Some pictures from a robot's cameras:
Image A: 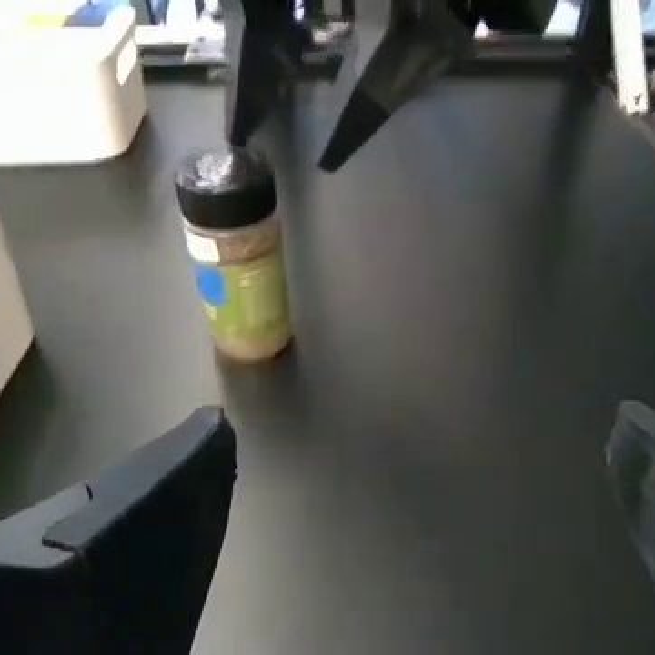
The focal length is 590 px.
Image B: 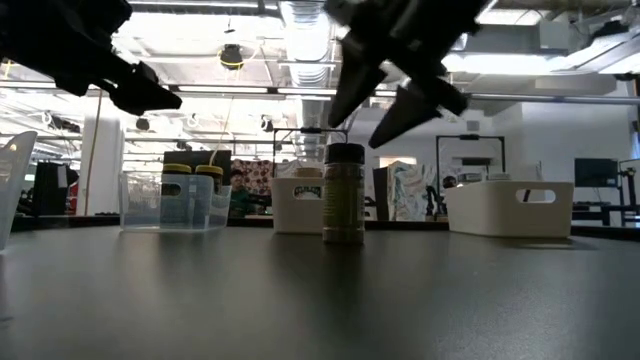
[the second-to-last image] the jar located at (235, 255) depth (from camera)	269 millimeters
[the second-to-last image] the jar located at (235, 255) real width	42 millimeters
